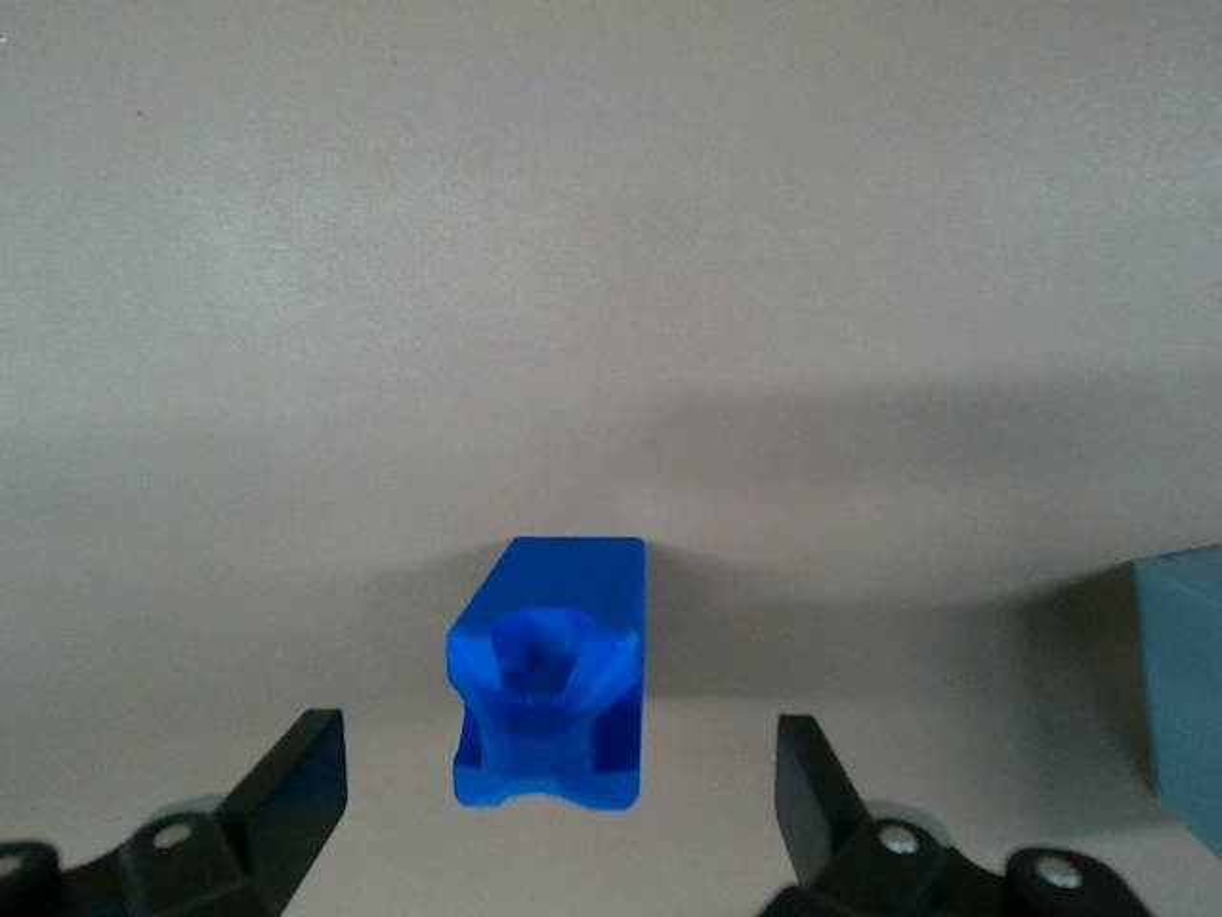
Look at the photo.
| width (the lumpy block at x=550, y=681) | 4.6 centimetres. |
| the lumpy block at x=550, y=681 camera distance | 16.9 centimetres. |
